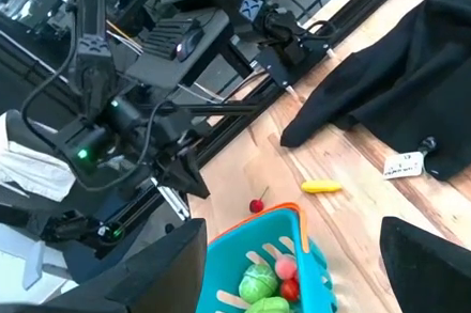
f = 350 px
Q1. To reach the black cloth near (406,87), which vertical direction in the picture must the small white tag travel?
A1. up

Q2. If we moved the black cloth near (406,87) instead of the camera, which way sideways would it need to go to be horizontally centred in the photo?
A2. left

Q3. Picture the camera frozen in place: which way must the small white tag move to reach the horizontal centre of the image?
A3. left

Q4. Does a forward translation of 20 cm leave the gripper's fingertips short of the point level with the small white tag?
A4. yes

